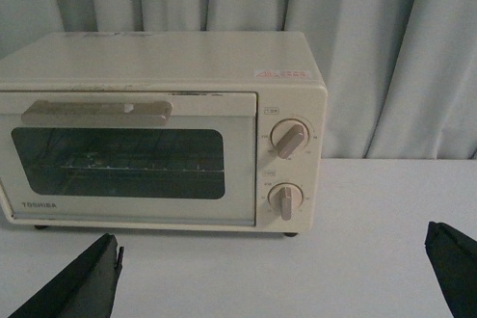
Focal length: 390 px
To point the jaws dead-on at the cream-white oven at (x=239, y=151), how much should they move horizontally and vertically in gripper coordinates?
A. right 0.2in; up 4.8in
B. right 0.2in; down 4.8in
B
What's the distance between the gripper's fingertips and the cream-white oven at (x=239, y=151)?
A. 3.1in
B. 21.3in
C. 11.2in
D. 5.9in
C
